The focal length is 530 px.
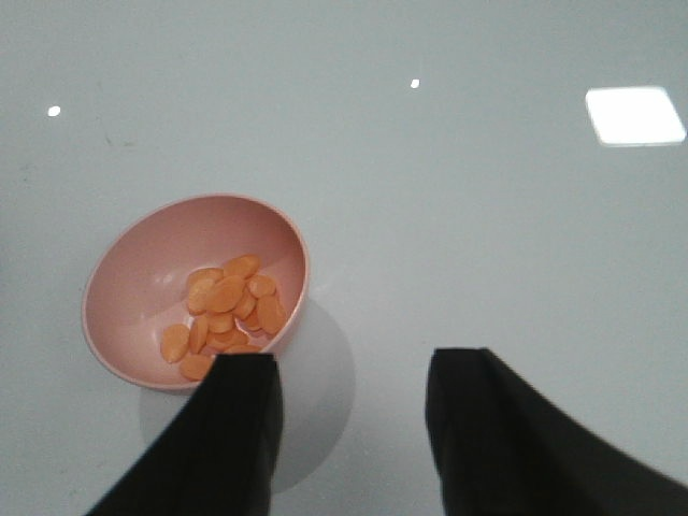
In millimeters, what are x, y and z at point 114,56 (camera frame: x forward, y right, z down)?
(572, -243, -203)

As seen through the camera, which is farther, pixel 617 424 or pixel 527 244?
pixel 527 244

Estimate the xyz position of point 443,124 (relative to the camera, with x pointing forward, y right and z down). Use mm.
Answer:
(460, 88, -105)

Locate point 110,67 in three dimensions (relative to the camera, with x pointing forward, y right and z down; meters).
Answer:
(0.560, -0.243, -0.187)

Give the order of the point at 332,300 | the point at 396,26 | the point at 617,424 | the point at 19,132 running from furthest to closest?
the point at 396,26 > the point at 19,132 > the point at 332,300 > the point at 617,424

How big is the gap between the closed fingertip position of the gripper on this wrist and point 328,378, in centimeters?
22.0

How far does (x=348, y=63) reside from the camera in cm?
52.6

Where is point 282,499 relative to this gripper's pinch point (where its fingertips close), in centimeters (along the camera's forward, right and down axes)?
(17.4, -3.5, 10.7)

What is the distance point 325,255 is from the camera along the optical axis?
387 millimetres

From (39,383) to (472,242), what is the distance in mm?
307

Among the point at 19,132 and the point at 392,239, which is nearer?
the point at 392,239

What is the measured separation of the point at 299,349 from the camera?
1.128 feet

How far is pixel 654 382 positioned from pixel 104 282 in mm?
331

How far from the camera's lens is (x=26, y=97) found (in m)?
0.542

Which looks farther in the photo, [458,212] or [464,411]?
[458,212]

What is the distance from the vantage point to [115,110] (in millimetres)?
516

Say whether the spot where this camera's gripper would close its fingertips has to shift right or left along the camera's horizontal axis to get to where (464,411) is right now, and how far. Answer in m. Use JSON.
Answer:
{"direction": "right", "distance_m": 0.020}

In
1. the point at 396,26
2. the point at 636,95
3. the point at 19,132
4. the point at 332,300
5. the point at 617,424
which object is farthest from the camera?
the point at 396,26

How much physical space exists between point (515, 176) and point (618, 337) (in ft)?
0.473

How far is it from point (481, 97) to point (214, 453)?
0.451m

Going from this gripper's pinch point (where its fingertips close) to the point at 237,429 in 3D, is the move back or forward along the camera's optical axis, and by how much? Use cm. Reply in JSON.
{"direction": "back", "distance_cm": 2.6}

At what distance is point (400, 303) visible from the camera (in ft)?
1.172

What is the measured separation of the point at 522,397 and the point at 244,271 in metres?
0.286

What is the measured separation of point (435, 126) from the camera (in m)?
0.459

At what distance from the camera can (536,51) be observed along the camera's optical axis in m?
0.508

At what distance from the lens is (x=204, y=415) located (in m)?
0.089

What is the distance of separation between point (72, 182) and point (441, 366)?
17.28 inches
